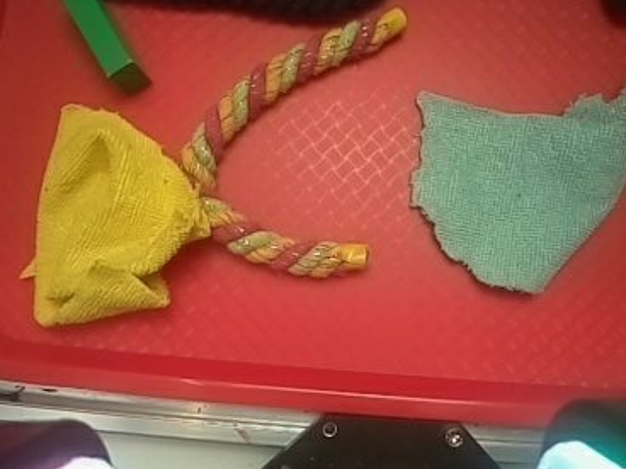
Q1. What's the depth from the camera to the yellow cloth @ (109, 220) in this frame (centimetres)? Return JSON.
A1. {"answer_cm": 28}

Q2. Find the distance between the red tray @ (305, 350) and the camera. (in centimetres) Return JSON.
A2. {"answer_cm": 29}

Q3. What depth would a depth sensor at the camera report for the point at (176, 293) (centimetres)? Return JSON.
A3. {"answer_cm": 29}

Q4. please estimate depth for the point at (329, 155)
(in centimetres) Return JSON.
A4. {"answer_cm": 30}

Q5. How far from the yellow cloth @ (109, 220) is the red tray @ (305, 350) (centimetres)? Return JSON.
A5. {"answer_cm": 12}

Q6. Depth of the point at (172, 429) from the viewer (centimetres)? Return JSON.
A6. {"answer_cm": 29}

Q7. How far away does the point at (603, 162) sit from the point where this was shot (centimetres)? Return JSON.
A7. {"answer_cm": 29}

